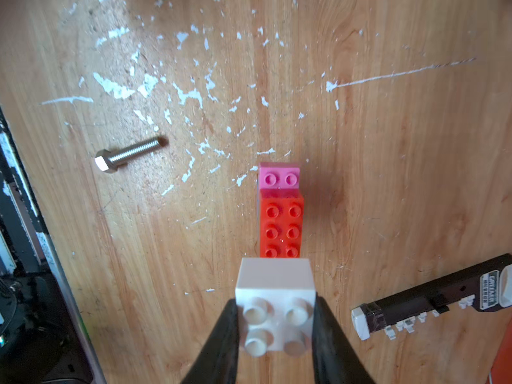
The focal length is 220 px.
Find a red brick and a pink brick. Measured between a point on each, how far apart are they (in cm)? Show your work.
Red brick: at (281, 229), depth ≈ 16.2 cm
Pink brick: at (279, 179), depth ≈ 17.0 cm
Difference in the image plane ≈ 3.6 cm
Depth difference = 17.0 - 16.2 = 0.8 cm
Straight-line distance = √(difference in the image plane² + depth difference²) = √(3.6² + 0.8²) = 3.7 cm
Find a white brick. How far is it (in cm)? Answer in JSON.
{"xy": [276, 292], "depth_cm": 8.5}
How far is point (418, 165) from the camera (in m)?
0.29
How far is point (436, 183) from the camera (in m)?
0.30
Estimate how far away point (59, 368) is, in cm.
28.3
